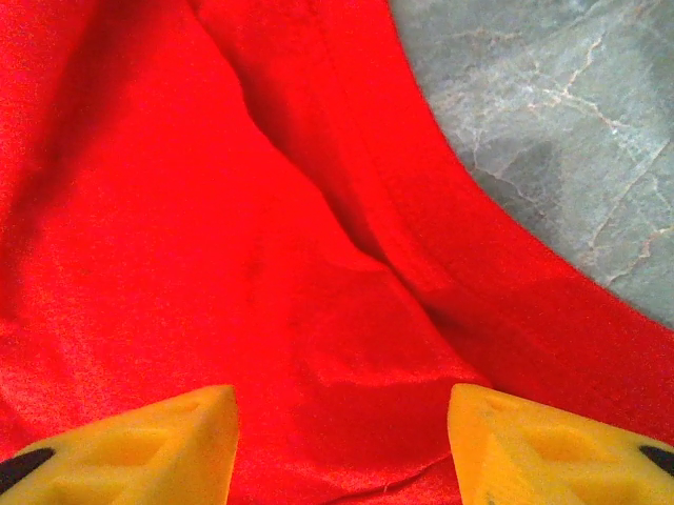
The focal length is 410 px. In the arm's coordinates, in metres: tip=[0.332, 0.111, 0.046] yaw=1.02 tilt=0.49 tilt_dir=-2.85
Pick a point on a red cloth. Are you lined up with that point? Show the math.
Red cloth: pixel (239, 204)
Spot straight below the gripper: (374, 363)
Offset right in the picture ≈ -0.040 m
Offset up in the picture ≈ 0.045 m
Picture right, in the arm's axes = (cos(yaw), sin(yaw)) = (cos(1.02), sin(1.02)) = (0.523, 0.852)
Picture up, in the arm's axes = (-sin(yaw), cos(yaw)) = (-0.852, 0.523)
Move = offset right · picture right + offset up · picture up = -0.040 · (0.523, 0.852) + 0.045 · (-0.852, 0.523) = (-0.059, -0.011) m
Goal = tip + move = (0.332, 0.111) + (-0.059, -0.011) = (0.273, 0.100) m
Length of the move = √((-0.059)² + (-0.011)²) = 0.060 m
Lined up (within 0.02 m)? 0.060 ≥ 0.02, so no
